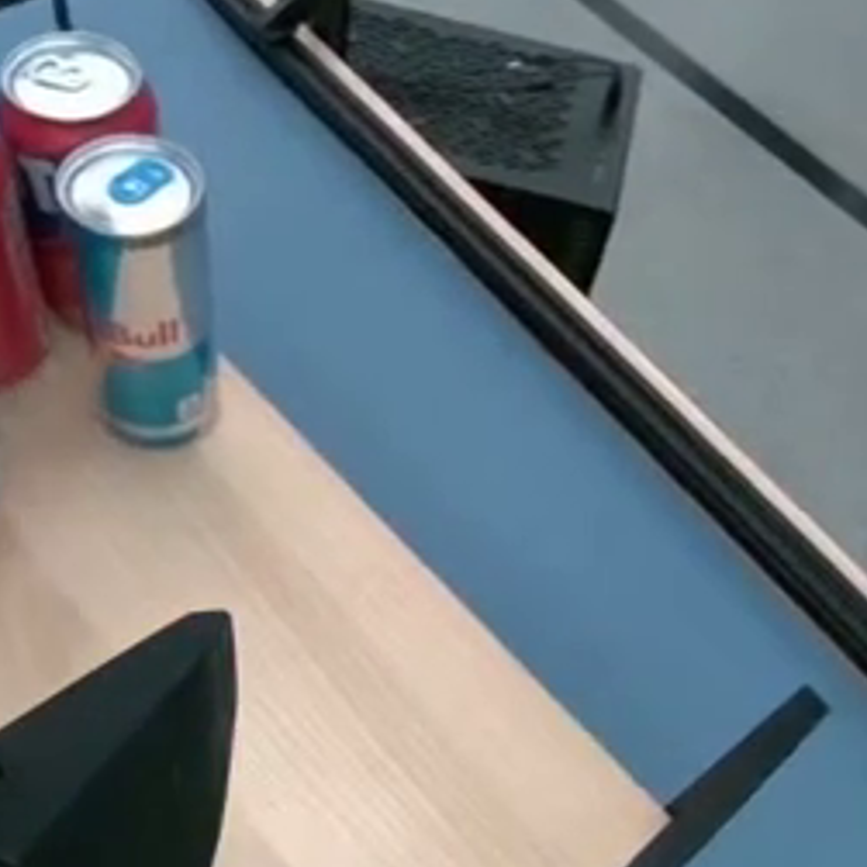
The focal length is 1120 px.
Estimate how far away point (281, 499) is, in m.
0.495
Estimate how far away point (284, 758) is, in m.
0.432
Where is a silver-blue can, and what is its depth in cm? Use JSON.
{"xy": [139, 284], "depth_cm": 41.3}
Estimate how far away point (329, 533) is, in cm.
48.9
